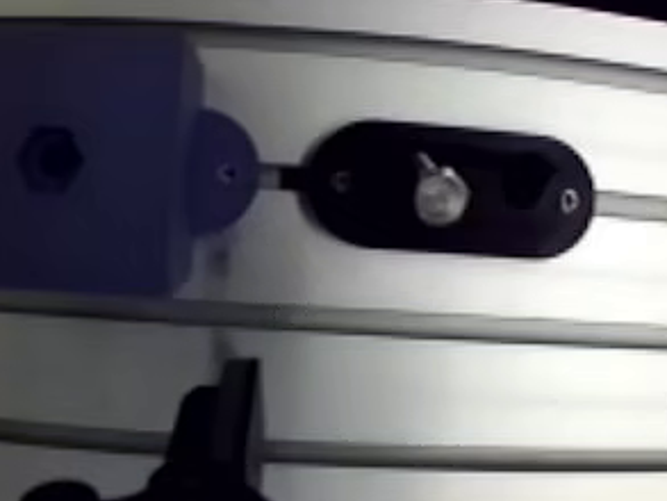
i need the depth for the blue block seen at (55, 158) Close to 23.8 cm.
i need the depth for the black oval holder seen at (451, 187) Close to 26.5 cm.
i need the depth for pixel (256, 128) Close to 31.1 cm.
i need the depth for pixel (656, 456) Close to 33.3 cm.
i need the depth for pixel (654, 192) Close to 32.3 cm.
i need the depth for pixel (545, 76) Close to 31.8 cm.
